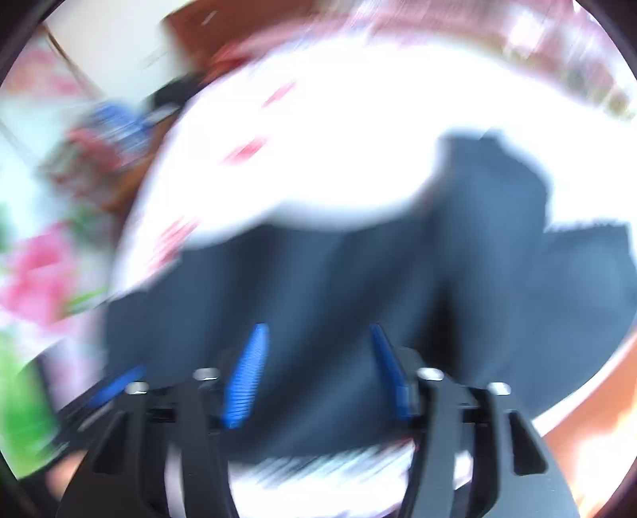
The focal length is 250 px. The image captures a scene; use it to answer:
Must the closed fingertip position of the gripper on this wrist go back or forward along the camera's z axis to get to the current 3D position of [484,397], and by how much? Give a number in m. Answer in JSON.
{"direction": "back", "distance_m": 0.067}

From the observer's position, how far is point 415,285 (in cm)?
21.7

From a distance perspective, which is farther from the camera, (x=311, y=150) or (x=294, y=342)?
(x=311, y=150)

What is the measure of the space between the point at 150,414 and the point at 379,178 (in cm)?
33.0

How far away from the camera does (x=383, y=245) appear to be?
24.7cm

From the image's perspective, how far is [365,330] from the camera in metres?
0.209

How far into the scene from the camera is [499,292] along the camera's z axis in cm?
18.6

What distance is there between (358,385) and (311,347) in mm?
55

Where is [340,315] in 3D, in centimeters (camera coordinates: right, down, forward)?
(2.0, 4.5, 22.5)

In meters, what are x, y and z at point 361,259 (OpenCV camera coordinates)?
(0.044, -0.008, 0.248)

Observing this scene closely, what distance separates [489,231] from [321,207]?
0.664 ft

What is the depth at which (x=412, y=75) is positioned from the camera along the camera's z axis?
1.536 feet

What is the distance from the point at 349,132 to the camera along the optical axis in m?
0.380

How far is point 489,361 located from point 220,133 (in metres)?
0.702

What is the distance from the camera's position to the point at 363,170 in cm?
32.2

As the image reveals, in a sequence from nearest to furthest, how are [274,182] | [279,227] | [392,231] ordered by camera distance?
[392,231]
[279,227]
[274,182]

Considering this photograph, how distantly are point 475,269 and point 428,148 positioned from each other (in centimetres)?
21.2

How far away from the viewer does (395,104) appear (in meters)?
0.401

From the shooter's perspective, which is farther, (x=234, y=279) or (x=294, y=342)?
(x=234, y=279)

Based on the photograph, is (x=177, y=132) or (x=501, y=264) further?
(x=177, y=132)

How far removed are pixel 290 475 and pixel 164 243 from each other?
39.8cm

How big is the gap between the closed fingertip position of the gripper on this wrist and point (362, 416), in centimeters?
11.1

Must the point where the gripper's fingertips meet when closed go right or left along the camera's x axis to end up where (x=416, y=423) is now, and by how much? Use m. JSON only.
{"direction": "right", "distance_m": 0.030}

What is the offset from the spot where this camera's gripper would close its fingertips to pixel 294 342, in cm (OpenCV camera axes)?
(-2.3, 3.3, 9.1)

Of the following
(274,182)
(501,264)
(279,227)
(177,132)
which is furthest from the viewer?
(177,132)

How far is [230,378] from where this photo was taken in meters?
0.078

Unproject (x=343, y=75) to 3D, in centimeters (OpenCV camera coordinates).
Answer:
(7.1, -54.1, 54.0)
